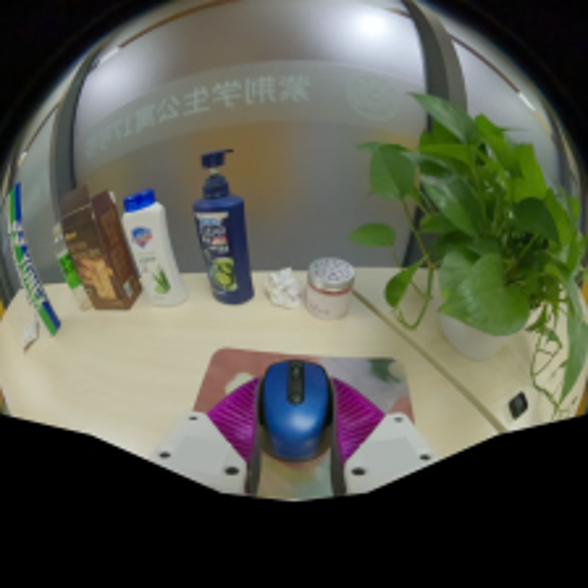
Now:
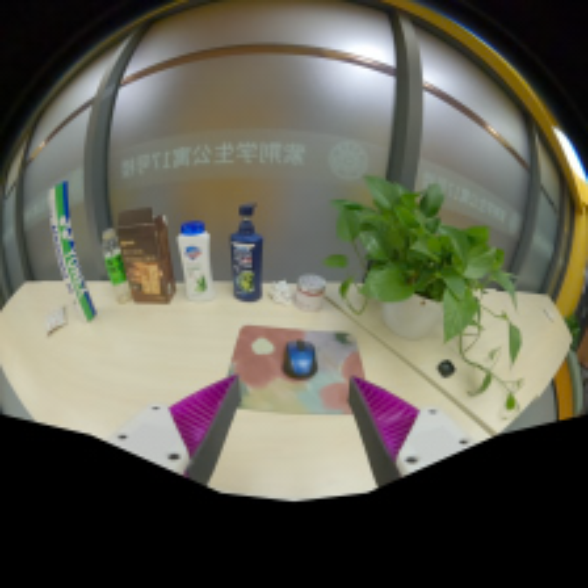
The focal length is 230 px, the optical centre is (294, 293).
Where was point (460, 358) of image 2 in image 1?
[531, 384]
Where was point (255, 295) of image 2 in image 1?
[242, 294]
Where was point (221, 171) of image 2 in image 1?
[194, 123]
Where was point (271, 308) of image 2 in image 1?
[268, 314]
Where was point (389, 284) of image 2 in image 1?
[494, 290]
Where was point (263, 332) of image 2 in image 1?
[249, 361]
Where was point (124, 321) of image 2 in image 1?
[81, 336]
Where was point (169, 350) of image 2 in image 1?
[116, 385]
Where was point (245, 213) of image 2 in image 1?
[212, 164]
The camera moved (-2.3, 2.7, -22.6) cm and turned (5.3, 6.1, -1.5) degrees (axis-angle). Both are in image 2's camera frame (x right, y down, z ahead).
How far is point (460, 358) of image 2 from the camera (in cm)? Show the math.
In image 1: (531, 384)
Lens distortion: too large to triangulate
Estimated depth ≈ 45.1 cm
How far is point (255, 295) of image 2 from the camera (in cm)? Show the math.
In image 1: (242, 294)
Lens distortion: small
Without the rotation = (242, 294) rotated by (-5.3, -6.1, 1.5) degrees = (215, 314)
Disparity in x = 215 - 255 = -40 px
Pixels from centre = 215 - 294 = -79 px
Depth = (focal length · move right - pixels from centre · move ahead) / disparity = (230 · (-2.3) - (-79) · (-22.6)) / (-40) = (-529 - 1785.4) / (-40) = -2314.4 / (-40) = 57.9 cm
